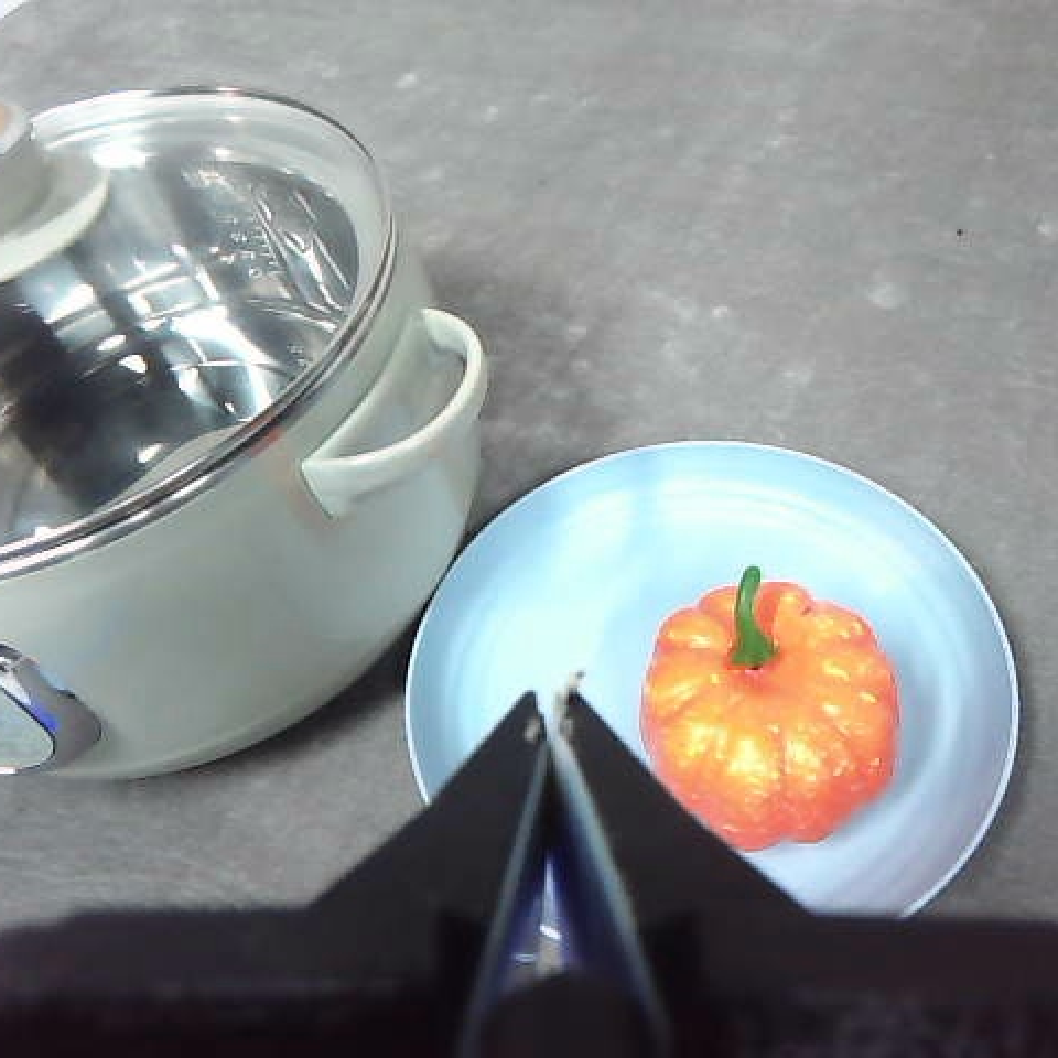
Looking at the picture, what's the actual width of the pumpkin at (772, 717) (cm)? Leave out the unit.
7.3
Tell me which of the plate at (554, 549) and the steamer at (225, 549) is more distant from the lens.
plate
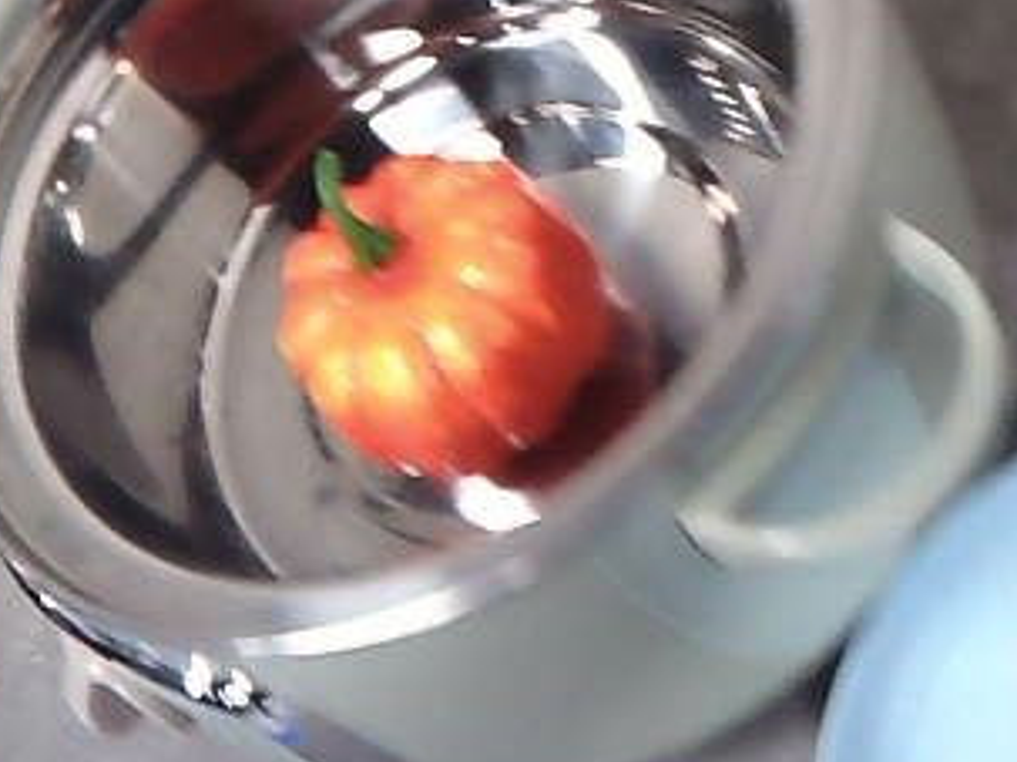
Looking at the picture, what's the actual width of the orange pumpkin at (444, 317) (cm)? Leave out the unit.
8.5
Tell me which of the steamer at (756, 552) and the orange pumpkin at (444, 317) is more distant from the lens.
orange pumpkin
